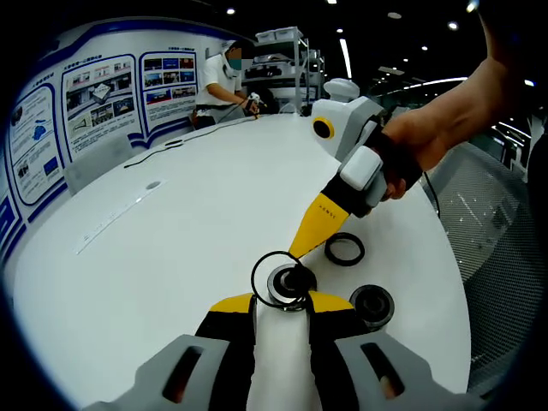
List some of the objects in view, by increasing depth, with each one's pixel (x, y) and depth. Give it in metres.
black round part: [372, 304], 0.116 m
metal cylindrical part: [288, 283], 0.139 m
black round part: [295, 281], 0.141 m
black round part: [321, 129], 0.178 m
black ring: [338, 235], 0.205 m
white plastic bin: [288, 93], 2.188 m
white plastic bin: [314, 78], 2.612 m

